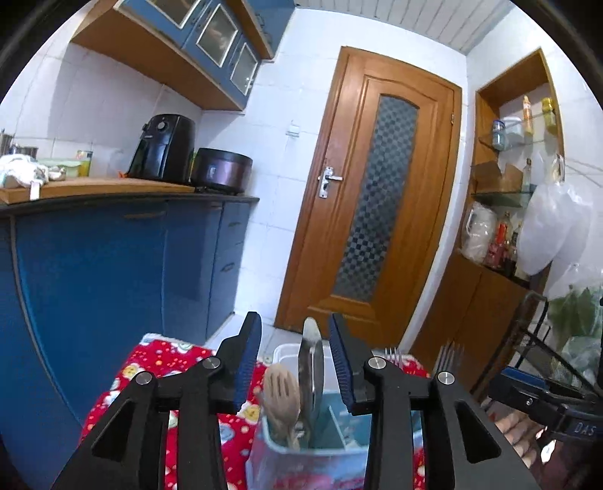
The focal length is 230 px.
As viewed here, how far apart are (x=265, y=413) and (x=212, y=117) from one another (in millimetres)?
1604

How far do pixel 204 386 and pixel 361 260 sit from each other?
4.396 feet

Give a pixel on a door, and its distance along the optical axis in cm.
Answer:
(373, 196), 124.6 cm

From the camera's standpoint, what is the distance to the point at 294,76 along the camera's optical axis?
113.2cm

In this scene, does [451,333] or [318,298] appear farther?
[318,298]

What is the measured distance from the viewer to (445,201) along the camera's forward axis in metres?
1.183

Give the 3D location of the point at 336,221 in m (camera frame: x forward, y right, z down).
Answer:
(1.294, 0.222, -0.209)

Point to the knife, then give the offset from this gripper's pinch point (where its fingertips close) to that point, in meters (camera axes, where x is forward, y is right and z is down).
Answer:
(311, 368), offset (0.042, 0.012, 0.053)

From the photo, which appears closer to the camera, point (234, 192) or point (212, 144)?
point (234, 192)

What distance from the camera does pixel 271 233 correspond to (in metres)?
1.381

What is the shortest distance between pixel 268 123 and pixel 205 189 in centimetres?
59.4

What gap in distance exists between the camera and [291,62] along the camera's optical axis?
43.47 inches

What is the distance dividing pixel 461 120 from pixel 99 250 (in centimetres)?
186.0

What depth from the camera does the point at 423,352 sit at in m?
1.122

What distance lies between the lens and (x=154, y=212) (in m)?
0.529

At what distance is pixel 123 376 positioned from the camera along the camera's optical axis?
0.243 meters

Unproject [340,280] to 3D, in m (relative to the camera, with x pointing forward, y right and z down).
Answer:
(1.378, 0.263, 0.135)

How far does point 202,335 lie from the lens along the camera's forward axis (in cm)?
107.0

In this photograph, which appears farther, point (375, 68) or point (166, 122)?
point (375, 68)
